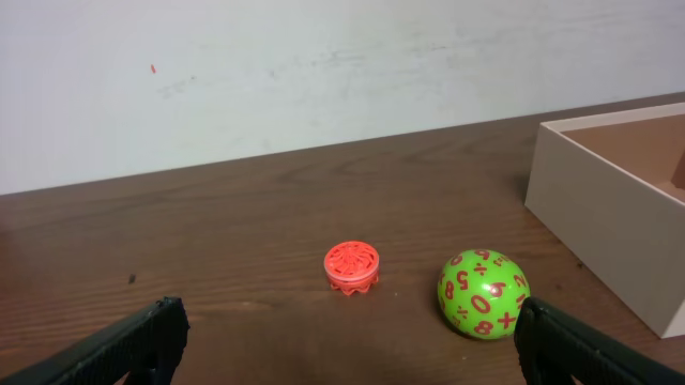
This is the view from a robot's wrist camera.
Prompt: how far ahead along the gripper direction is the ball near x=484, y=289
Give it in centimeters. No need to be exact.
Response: Looks like 11cm.

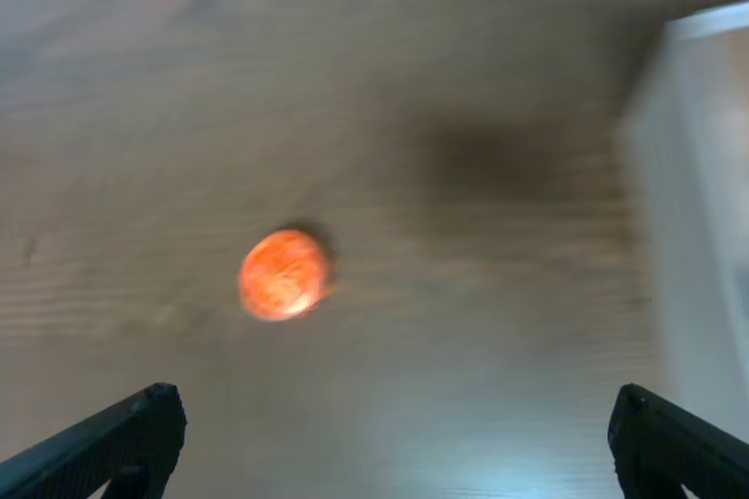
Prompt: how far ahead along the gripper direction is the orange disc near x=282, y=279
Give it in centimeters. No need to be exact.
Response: Looks like 17cm.

